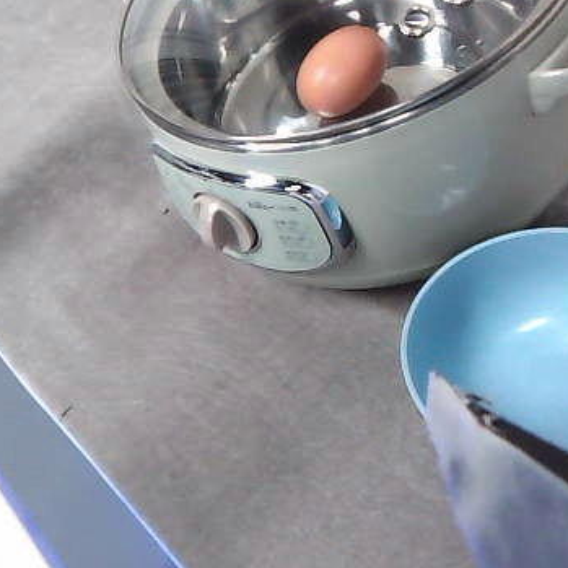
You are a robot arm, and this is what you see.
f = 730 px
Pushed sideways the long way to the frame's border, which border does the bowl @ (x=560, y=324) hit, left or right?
Left.
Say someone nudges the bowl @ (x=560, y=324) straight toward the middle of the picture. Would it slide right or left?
Left.
